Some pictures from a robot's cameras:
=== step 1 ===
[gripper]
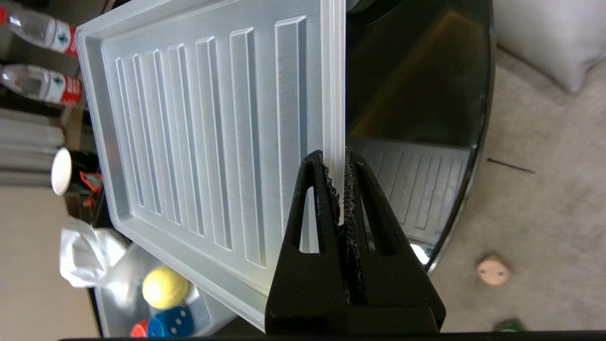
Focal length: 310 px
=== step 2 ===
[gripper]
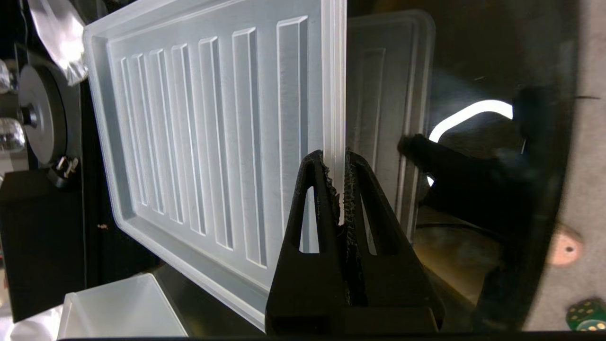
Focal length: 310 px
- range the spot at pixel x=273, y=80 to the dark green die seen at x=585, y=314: 21.7 inches.
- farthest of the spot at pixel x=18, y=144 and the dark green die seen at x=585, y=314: The spot at pixel x=18, y=144.
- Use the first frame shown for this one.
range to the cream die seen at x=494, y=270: 22.8 inches.
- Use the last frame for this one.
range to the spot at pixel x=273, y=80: 6.9 inches.
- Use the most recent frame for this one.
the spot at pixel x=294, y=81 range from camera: 6.6 inches.
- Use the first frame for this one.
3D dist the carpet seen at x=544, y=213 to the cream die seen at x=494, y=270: 5.5 inches.
